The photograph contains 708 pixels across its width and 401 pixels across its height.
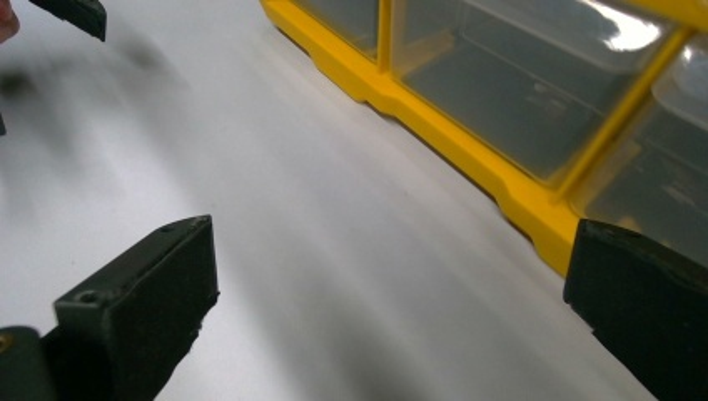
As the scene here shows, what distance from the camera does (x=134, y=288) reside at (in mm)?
60

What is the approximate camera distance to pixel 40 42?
29.7cm

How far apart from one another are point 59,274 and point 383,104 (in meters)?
0.193

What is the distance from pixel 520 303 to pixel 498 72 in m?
0.102

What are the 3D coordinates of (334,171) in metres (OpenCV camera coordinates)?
(-0.011, -0.017, 0.209)

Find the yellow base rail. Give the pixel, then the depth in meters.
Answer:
(451, 142), 0.187 meters

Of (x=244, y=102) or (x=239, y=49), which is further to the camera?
(x=239, y=49)

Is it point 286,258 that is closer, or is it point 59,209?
point 286,258

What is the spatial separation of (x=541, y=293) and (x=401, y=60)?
0.136 m

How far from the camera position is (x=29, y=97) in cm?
25.8

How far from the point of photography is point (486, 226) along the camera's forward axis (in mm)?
185

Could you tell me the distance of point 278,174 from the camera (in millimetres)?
210

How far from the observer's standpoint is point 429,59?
0.178 m

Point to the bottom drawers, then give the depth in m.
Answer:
(516,92), 0.150 m

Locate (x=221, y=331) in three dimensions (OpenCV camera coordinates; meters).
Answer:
(-0.059, 0.059, 0.162)

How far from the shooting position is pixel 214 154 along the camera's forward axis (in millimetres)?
220

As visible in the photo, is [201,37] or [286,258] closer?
[286,258]

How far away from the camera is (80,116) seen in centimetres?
24.5

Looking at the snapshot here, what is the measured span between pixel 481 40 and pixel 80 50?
310 mm
